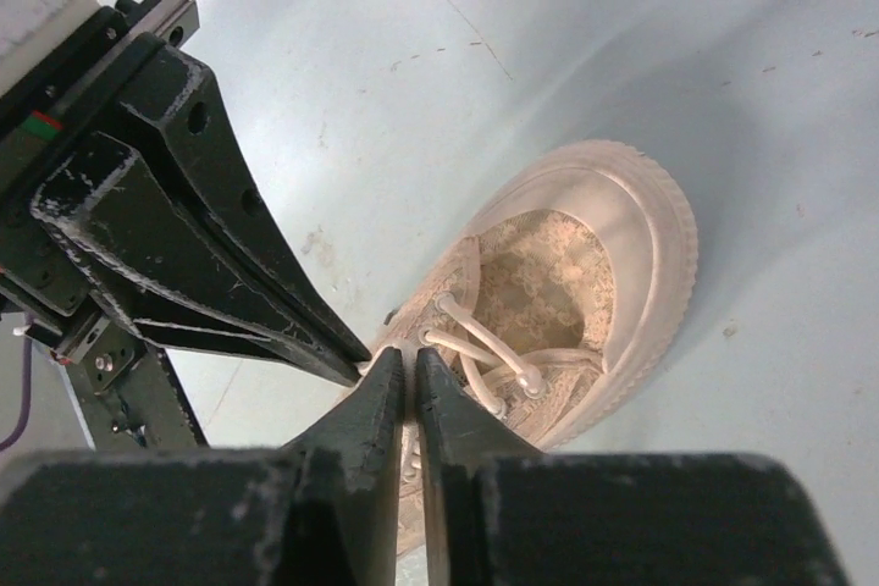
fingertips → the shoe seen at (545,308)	3.6in.
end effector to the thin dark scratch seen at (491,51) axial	7.0in.
